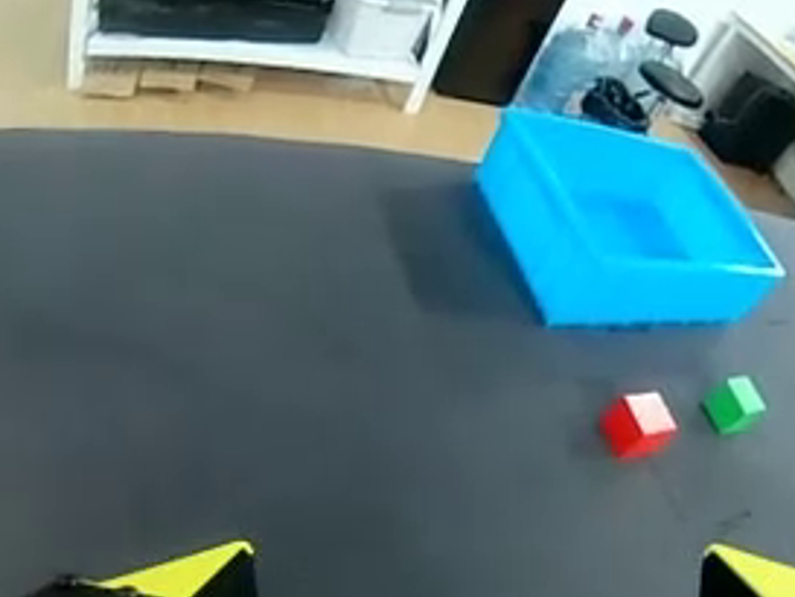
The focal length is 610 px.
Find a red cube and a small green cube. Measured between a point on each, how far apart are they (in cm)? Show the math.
Red cube: pixel (639, 420), depth ≈ 35.5 cm
Small green cube: pixel (735, 406), depth ≈ 41.0 cm
Difference in the image plane ≈ 8.8 cm
Depth difference = 41.0 − 35.5 = 5.5 cm
Distance = √(difference in the image plane² + depth difference²) = √(8.8² + 5.5²) = 10.4 cm
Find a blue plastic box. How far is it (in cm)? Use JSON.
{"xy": [627, 231], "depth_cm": 53.7}
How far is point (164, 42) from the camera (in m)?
1.429
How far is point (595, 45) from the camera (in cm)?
213.9
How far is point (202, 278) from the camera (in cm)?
31.8
